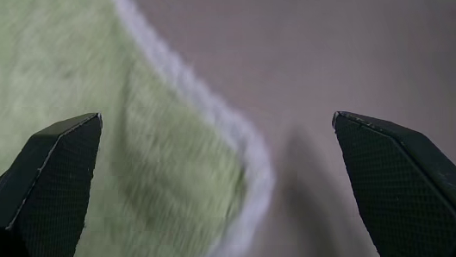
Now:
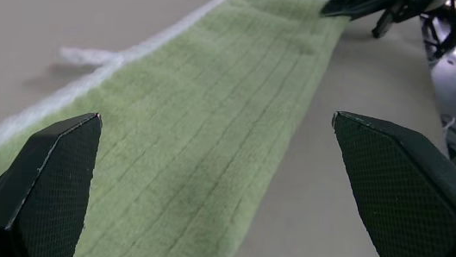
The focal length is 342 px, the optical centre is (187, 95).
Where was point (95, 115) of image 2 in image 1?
on the gripper
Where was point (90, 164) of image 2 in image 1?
on the gripper
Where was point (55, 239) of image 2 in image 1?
on the gripper
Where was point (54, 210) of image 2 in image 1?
on the gripper
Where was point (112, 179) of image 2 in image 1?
out of view
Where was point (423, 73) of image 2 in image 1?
out of view
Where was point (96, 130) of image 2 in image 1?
on the gripper
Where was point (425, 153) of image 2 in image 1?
on the gripper
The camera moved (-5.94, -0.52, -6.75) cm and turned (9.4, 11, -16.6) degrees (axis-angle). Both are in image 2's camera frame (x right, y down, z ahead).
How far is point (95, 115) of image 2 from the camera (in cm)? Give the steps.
In image 1: it moves with the camera, so can't triangulate
Depth by eye ≈ 9.8 cm
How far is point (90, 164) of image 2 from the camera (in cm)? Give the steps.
In image 1: it moves with the camera, so can't triangulate
Depth by eye ≈ 9.3 cm
